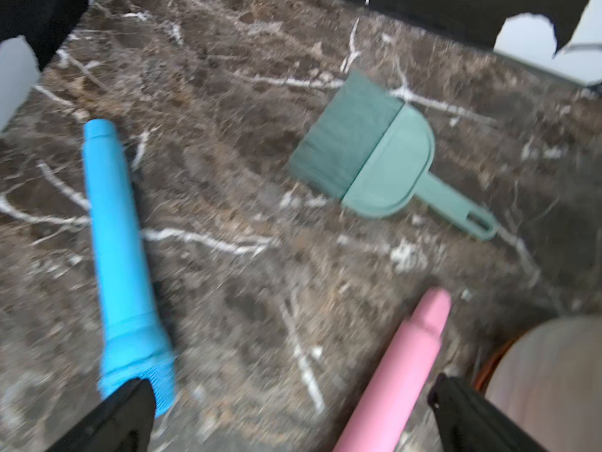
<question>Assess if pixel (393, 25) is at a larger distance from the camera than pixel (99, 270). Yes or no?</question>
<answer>yes</answer>
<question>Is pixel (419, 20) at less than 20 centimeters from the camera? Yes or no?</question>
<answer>no</answer>
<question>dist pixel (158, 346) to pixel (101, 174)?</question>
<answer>14.2 centimeters</answer>
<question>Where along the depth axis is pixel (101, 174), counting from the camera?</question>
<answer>24.1 centimeters</answer>
